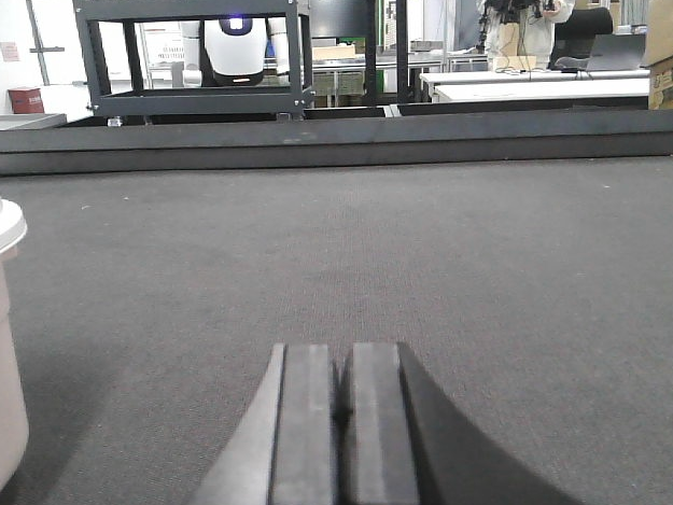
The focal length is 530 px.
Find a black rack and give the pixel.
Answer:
(191,54)

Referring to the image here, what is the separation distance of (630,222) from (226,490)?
2.137 feet

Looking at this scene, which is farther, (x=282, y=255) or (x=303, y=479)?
(x=282, y=255)

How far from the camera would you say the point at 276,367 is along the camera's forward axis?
0.104m

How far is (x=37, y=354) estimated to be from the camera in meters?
0.432

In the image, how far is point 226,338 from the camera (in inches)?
16.68

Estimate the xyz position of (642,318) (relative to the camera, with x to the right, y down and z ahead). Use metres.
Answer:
(0.238, 0.051, 0.423)

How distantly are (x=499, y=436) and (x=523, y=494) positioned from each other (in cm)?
28.0

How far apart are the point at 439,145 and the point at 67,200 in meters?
0.603

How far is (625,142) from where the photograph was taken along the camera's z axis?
899 millimetres

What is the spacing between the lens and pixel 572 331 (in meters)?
0.414

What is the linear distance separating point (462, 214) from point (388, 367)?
0.585m

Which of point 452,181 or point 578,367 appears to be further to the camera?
point 452,181

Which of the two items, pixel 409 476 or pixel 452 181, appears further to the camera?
pixel 452 181

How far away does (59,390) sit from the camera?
38.3cm

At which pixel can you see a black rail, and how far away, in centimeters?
[336,140], 91.9 centimeters

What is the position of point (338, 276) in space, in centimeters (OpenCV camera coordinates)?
(0.2, 2.3, 52.1)

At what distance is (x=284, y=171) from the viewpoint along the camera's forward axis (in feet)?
3.039

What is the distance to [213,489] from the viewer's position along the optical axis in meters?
0.073
